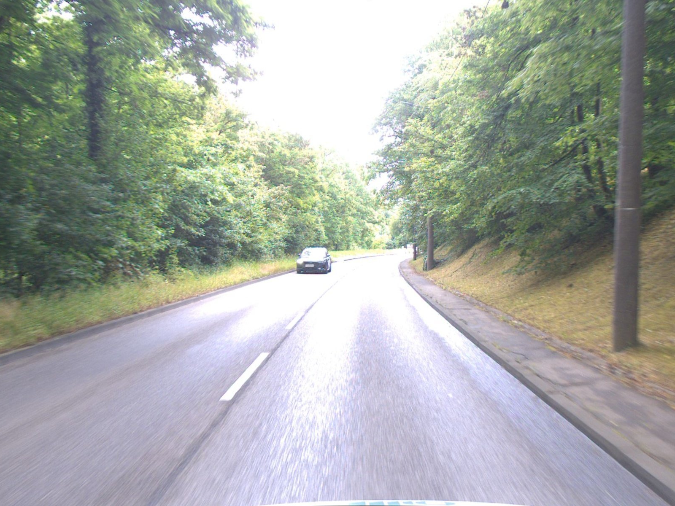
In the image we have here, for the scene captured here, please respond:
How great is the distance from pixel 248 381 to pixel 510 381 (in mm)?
3031

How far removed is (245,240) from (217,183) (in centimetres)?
726

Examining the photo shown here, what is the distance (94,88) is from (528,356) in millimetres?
15976

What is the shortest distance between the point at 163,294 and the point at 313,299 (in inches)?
184

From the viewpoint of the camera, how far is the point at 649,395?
6.51 metres

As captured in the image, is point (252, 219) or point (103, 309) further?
point (252, 219)

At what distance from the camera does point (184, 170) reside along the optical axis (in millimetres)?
23320

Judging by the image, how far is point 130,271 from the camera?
1899cm

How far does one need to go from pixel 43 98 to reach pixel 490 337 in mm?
9517

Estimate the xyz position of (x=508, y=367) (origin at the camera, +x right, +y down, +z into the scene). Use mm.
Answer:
(2241, 1429, 8875)

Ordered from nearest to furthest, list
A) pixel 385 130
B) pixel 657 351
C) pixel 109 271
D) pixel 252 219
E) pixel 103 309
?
pixel 657 351, pixel 103 309, pixel 109 271, pixel 252 219, pixel 385 130

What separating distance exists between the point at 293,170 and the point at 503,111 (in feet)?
113

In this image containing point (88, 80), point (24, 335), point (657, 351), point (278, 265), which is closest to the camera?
point (657, 351)

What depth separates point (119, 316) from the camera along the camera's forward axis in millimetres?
13735

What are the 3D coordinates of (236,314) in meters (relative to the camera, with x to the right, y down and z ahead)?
(-2.31, 1.34, 15.71)

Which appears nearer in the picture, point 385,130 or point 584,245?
point 584,245

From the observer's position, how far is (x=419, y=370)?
340 inches

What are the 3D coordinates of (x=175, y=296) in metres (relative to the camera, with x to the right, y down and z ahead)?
(-4.27, 1.08, 18.21)

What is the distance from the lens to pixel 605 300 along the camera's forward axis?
12549 mm

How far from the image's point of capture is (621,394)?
21.6 ft

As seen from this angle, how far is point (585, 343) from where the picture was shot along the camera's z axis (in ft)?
31.9

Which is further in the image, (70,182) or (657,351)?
(70,182)

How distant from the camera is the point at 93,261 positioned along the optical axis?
56.1 ft
